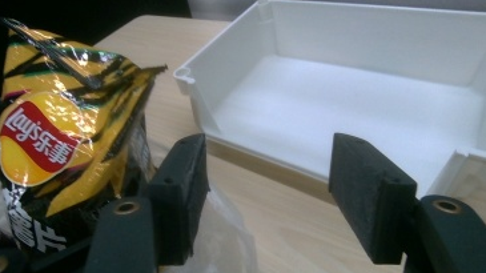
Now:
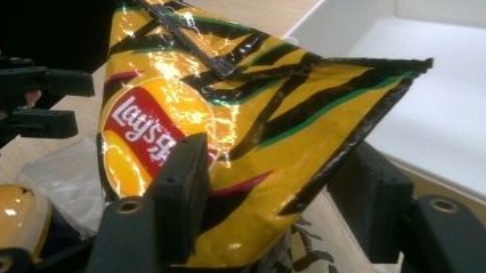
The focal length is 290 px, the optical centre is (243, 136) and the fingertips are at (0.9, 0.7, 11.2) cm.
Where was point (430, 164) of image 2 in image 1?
[279, 155]
